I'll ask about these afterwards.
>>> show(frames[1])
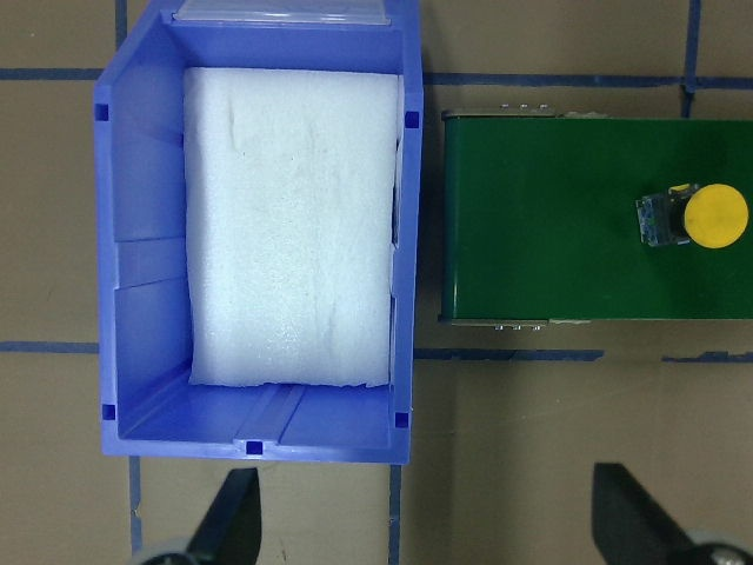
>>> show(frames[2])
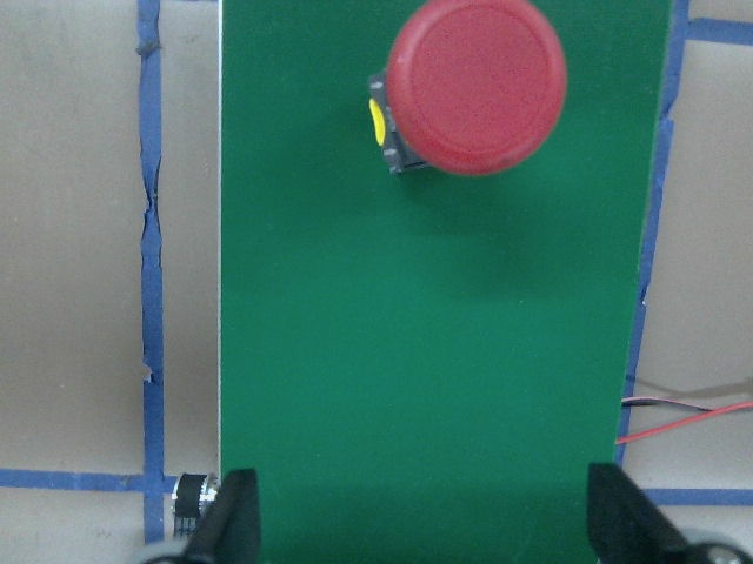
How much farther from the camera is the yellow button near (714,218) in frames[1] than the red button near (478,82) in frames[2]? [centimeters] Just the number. 19.6
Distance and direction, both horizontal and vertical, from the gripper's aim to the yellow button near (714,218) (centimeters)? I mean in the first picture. right 18.8, then up 7.8
